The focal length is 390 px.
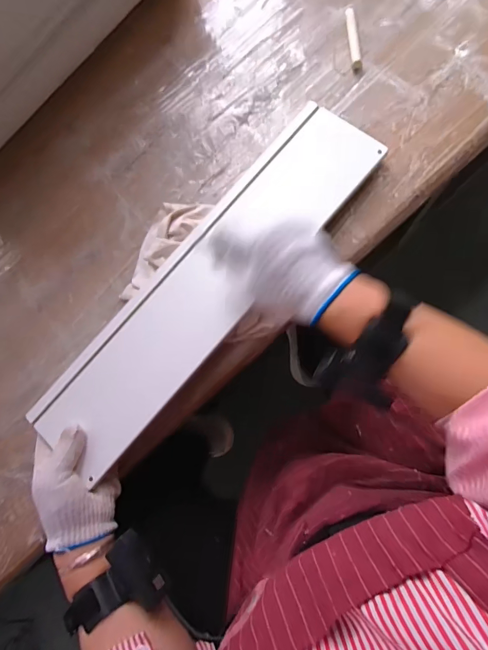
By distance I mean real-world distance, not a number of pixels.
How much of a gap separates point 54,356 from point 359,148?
1.523 ft

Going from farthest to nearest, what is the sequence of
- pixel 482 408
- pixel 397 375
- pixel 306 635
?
pixel 397 375, pixel 482 408, pixel 306 635

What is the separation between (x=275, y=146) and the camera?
484 mm

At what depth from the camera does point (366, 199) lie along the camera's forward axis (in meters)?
0.474

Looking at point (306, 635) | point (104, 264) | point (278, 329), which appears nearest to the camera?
point (306, 635)

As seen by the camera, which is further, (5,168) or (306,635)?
(5,168)

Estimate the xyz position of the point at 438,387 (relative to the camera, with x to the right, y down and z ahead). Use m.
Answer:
(0.159, 0.052, 0.318)

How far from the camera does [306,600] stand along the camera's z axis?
0.261 m

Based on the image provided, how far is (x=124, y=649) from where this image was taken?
355 millimetres

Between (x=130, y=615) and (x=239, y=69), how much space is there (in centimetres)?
65.6

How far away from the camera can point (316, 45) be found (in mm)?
513

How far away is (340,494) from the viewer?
0.475m

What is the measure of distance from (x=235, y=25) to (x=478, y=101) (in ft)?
1.095

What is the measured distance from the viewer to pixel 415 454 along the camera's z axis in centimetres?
47.2

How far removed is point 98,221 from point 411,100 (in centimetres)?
43.3

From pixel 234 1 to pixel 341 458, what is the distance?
63.6cm

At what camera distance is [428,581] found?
0.232m

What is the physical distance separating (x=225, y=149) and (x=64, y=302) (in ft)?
0.978

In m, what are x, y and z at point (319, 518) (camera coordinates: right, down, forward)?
(0.089, 0.228, 0.459)

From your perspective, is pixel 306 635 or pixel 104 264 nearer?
pixel 306 635

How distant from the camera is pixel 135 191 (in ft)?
1.718

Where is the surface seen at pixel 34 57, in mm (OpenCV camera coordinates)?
(-284, -363, 527)
